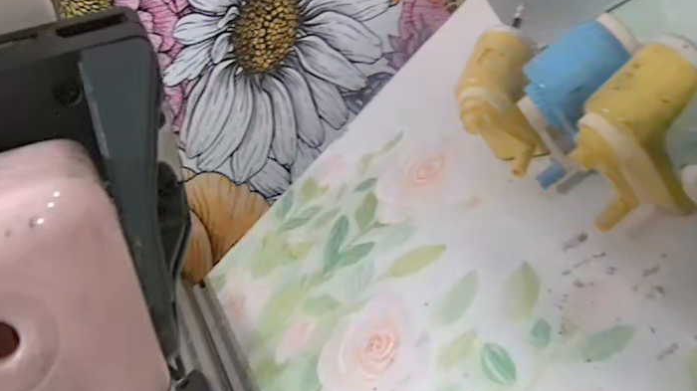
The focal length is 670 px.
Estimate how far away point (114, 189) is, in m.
0.17
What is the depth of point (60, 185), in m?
0.13
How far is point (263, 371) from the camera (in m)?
0.58
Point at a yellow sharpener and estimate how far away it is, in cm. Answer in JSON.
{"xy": [633, 109], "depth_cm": 37.9}
